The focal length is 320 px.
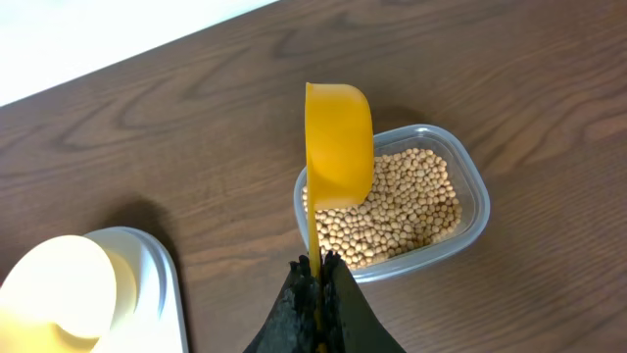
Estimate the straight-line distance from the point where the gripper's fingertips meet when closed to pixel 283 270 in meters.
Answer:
0.26

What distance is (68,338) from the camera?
304 mm

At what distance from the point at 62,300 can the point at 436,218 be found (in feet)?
1.23

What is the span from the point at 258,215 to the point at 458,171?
0.21m

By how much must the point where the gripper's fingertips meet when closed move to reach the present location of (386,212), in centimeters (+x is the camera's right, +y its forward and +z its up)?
(7.0, 20.0, 0.0)

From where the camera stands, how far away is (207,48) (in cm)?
45.9

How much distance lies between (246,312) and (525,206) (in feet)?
1.01

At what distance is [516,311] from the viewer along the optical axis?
0.970 feet

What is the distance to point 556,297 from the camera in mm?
294

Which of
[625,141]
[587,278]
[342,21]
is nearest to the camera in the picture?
[587,278]

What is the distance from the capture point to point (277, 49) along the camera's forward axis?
1.447ft

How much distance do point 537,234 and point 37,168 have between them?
0.61m

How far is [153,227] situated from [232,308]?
5.38 inches

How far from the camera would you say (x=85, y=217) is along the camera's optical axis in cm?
39.3

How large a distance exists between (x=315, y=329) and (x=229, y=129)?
0.37m

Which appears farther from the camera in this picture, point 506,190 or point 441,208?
point 506,190

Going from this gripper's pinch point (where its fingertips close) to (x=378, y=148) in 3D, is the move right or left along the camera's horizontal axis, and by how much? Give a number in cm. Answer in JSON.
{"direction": "right", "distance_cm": 6.5}

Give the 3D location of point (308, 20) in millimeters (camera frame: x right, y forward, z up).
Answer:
(-3, 452, 220)

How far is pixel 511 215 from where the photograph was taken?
1.064 ft

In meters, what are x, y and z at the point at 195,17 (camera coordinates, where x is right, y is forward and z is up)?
(-0.165, 0.453, 0.226)

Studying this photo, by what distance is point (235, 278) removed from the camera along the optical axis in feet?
1.12

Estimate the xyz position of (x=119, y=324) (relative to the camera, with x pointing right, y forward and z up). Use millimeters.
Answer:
(-169, 277, -131)

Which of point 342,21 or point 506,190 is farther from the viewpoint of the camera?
point 342,21

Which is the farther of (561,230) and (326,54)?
(326,54)

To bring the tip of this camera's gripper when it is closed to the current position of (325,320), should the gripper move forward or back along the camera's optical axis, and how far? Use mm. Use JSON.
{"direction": "back", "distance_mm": 26}

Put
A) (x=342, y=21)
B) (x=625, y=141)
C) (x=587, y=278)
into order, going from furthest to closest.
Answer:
(x=342, y=21) → (x=625, y=141) → (x=587, y=278)

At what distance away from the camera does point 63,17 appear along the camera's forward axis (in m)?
0.39
